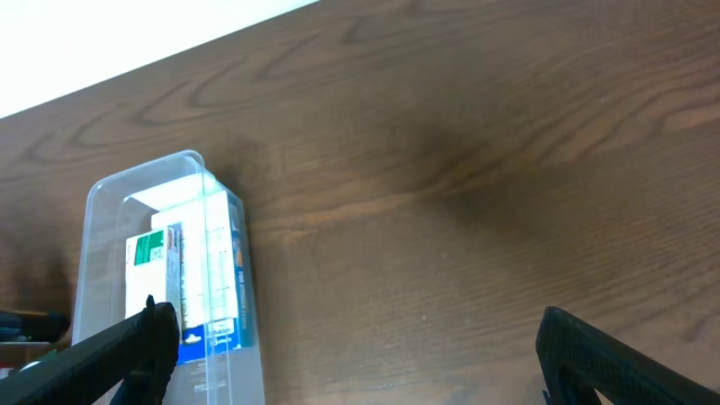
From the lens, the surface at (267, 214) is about 0.426m away.
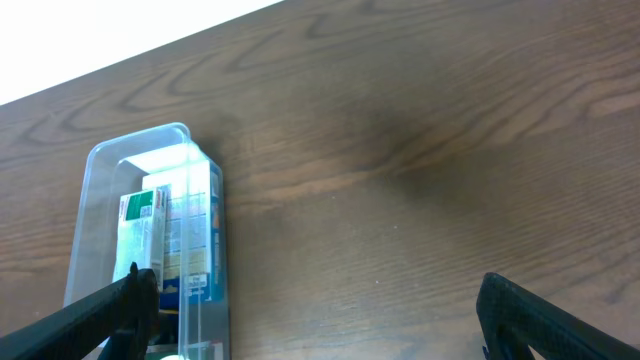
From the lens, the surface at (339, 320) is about 0.342m away.
